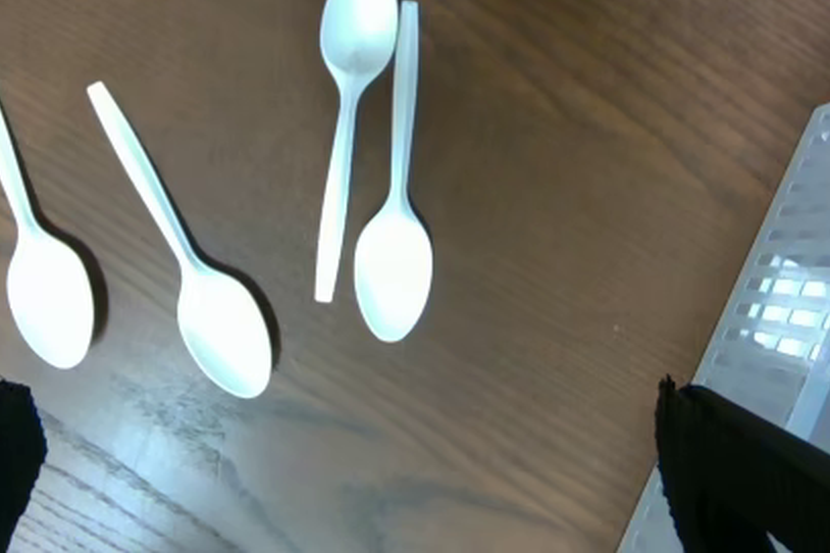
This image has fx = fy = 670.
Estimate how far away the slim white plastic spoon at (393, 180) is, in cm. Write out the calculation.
Real size ≈ 13.5 cm
Endpoints: (393, 64), (393, 339)
Apparent size = 339 - 64 = 275 px
Depth = focal length * real size / apparent size = 670 * 13.5 / 275 = 32.9 cm
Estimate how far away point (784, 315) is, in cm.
29.4
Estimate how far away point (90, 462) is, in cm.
31.3
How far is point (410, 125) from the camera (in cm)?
33.2
